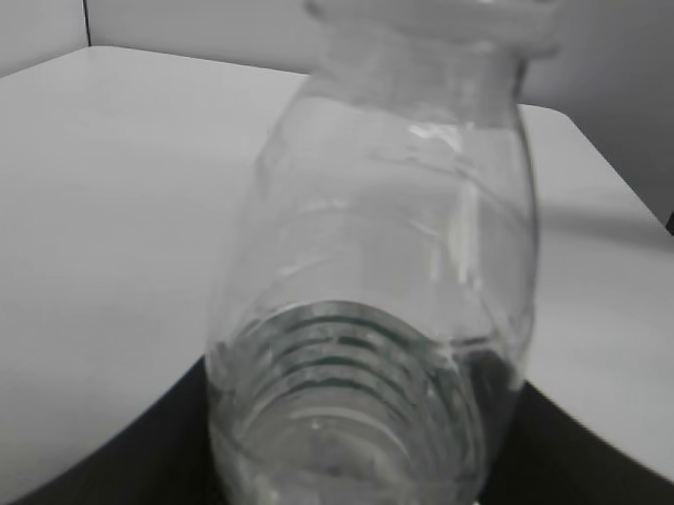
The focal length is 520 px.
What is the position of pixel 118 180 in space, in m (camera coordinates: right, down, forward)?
(-0.158, -0.040, 0.378)

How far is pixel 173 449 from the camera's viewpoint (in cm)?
8.1

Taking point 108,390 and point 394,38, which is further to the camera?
point 394,38

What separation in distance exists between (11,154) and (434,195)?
0.323m

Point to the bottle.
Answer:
(379, 264)

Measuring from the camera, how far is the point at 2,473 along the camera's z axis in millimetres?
177

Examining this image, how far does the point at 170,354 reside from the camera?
0.772ft

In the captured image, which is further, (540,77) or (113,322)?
(540,77)

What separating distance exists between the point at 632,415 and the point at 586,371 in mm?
28

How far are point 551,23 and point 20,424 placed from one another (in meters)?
0.647

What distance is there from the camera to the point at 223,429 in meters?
0.108

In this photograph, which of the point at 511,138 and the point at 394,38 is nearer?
the point at 511,138

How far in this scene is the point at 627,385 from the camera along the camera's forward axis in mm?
247

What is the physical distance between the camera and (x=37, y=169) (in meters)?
0.377

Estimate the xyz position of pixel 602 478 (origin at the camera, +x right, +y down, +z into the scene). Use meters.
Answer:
(0.036, 0.033, 0.071)

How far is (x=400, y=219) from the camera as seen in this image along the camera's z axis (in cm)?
36.5

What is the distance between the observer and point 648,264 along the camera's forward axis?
1.150 feet

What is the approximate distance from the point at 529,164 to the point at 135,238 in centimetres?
34.8
